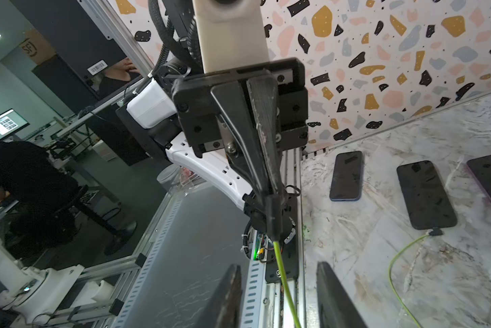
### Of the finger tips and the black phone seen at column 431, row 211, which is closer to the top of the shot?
The black phone seen at column 431, row 211 is closer to the top edge than the finger tips.

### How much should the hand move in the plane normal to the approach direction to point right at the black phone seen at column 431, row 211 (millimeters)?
Move 275 mm to the right and 199 mm down.

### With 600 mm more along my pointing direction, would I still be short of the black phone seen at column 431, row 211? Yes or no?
no

